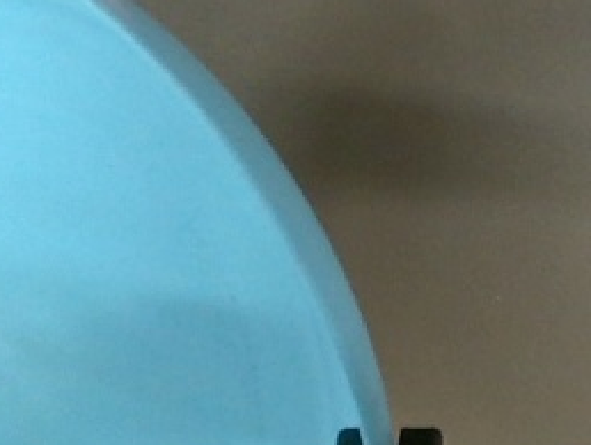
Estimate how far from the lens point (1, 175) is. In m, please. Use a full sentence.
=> From where the picture was taken, point (1, 175) is about 0.189 m away.
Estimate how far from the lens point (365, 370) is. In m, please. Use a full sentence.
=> From where the picture was taken, point (365, 370) is about 0.147 m away.
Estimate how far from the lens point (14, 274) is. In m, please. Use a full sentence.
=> From where the picture was taken, point (14, 274) is about 0.202 m away.
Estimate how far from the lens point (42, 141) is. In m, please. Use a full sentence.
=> From where the picture was taken, point (42, 141) is about 0.179 m away.
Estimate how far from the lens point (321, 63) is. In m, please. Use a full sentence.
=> From where the picture was taken, point (321, 63) is about 0.311 m away.
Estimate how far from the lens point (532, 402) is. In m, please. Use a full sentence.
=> From where the picture was taken, point (532, 402) is about 0.336 m away.
